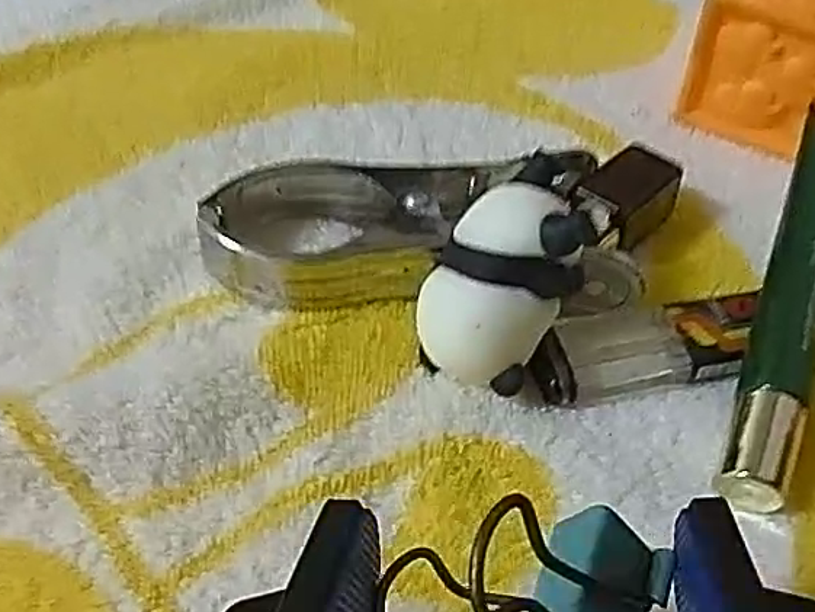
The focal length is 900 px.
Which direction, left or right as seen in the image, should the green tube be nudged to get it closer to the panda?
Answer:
left
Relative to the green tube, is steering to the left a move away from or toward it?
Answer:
away from
